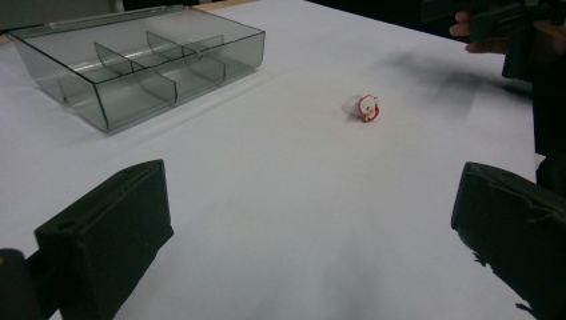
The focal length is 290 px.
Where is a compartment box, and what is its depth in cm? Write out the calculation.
Location: (123, 64)
Edge pixels: (38, 83), (263, 49)
Size in the image = √((263 − 38)² + (83 − 49)²) = 228 px
Real size ≈ 20.9 cm
Distance = focal length × real size ÷ size in the image = 290 × 20.9 ÷ 228 = 26.6 cm
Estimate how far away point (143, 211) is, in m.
0.075
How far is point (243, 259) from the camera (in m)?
0.157
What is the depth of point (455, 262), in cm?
17.1
